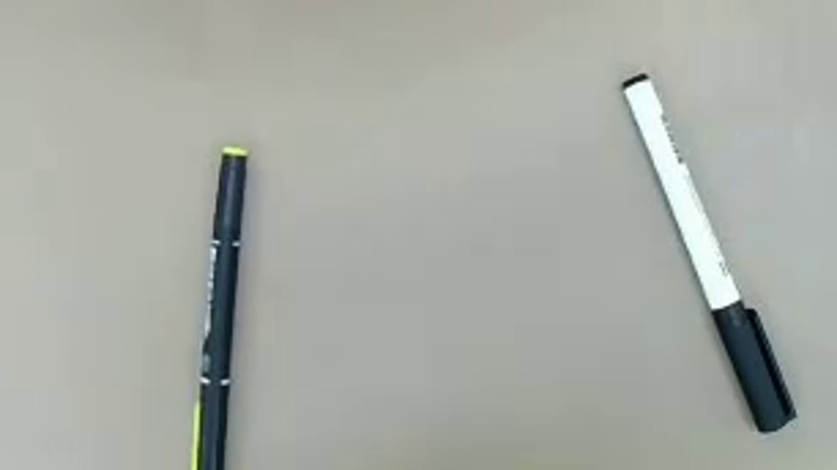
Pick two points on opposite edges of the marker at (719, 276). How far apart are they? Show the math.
Real span ≈ 13.6 cm
Edge pixels: (641, 77), (779, 428)
Span in the image = √((779 − 641)² + (428 − 77)²) = 377 px
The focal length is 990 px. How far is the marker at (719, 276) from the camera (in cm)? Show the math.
Distance from the camera = focal length × real span ÷ span in the image = 990 × 13.6 ÷ 377 = 35.7 cm
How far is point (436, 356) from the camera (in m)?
0.360
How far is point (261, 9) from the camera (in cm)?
33.9
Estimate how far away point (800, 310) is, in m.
0.359
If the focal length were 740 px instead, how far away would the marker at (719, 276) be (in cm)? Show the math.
Distance from the camera = focal length × real span ÷ span in the image = 740 × 13.6 ÷ 377 = 26.7 cm
